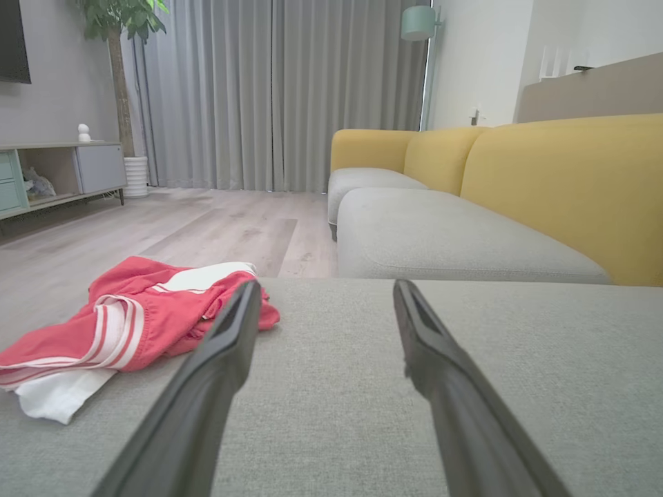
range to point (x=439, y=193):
62.1 in
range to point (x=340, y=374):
11.4 in
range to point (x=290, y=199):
130.5 in
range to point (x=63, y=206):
100.8 in
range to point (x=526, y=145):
46.9 in
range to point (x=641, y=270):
28.2 in
